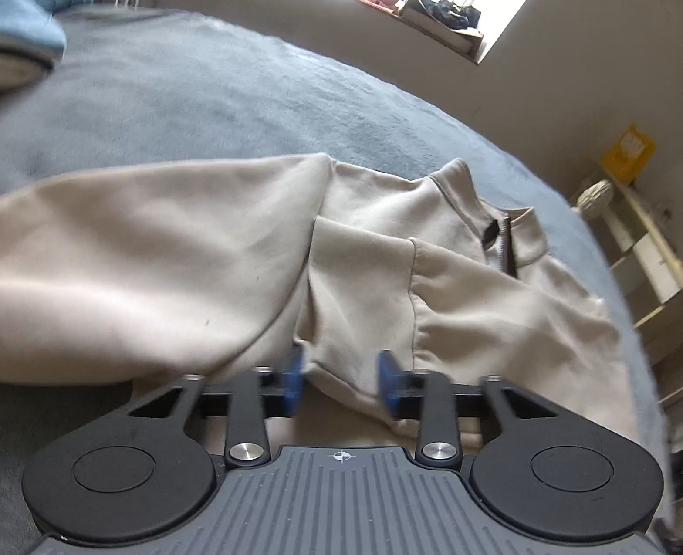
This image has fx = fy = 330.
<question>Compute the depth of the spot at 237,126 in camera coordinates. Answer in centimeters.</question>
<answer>26.0 cm</answer>
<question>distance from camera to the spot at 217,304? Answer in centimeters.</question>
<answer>14.9 cm</answer>
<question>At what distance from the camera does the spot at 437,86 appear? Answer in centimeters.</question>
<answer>109.0 cm</answer>
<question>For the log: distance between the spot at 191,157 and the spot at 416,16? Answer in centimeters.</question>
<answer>129.8 cm</answer>
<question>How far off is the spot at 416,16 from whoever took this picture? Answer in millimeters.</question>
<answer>978 mm</answer>
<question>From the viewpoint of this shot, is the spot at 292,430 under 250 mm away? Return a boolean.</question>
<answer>true</answer>
